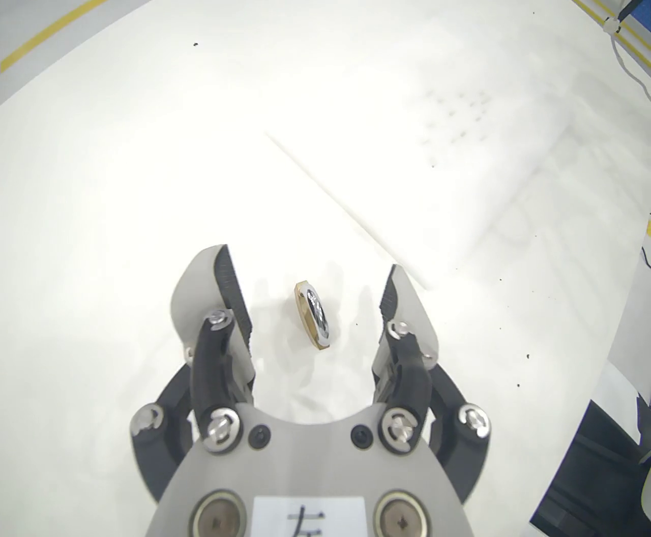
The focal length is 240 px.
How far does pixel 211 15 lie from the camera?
0.749 feet

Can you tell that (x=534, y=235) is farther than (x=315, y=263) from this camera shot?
Yes

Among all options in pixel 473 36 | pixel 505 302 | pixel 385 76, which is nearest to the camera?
pixel 505 302

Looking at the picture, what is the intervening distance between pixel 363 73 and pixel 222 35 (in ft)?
0.47

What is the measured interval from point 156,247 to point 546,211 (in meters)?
0.36

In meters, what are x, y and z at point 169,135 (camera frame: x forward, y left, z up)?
(0.198, 0.125, 0.114)

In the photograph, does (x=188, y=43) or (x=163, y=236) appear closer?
(x=163, y=236)

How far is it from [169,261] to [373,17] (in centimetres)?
33.2

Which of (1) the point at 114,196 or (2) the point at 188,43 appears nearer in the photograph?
(1) the point at 114,196

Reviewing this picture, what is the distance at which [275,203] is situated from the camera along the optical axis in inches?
7.79

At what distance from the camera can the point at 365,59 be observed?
236 mm

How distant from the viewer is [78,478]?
5.77 inches

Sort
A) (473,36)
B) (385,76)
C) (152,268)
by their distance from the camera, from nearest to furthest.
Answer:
(152,268) → (385,76) → (473,36)

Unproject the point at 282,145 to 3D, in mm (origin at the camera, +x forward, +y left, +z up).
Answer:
(208, 29, 108)

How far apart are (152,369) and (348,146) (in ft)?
0.78

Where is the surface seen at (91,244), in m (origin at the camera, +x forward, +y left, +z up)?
(0.176, 0.171, 0.019)

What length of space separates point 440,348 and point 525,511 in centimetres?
16.5

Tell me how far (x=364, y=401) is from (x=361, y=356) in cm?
3.3

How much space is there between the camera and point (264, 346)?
17.7 centimetres

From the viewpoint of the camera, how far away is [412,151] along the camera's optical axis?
8.70 inches

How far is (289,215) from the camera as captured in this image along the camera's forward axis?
0.20 meters

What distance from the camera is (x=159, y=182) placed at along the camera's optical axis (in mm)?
190

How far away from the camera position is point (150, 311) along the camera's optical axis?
0.566 ft
